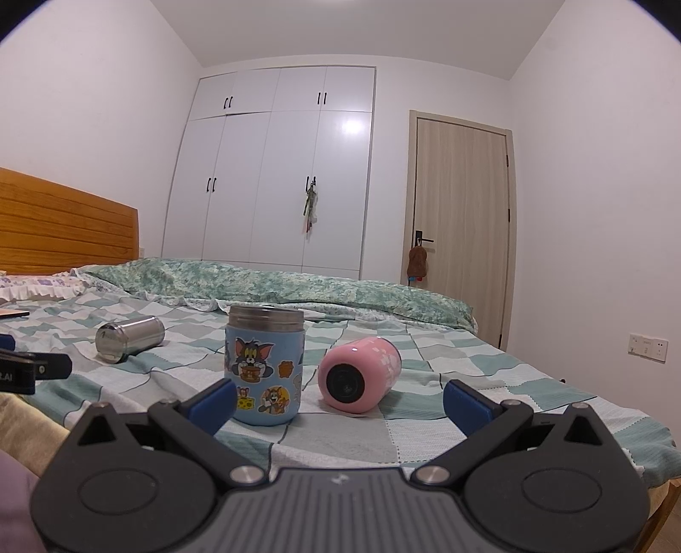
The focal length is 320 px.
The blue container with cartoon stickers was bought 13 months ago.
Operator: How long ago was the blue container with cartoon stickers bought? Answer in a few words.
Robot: 13 months ago
Operator: 0.2 m — is the pink cup at x=360, y=375 closer than that to the camera? Answer yes or no.
Robot: No.
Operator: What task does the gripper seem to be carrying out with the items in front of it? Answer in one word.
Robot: Grasping
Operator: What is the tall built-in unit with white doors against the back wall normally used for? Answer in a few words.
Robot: Storing clothes and belongings
Operator: So how far is the surface at x=395, y=96 from the pink cup at x=360, y=375, in meters?
Robot: 2.7 m.
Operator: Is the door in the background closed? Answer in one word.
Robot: Yes
Operator: How far is the surface at x=425, y=346 away from the surface at x=259, y=231, in meters?
Robot: 1.9 m.
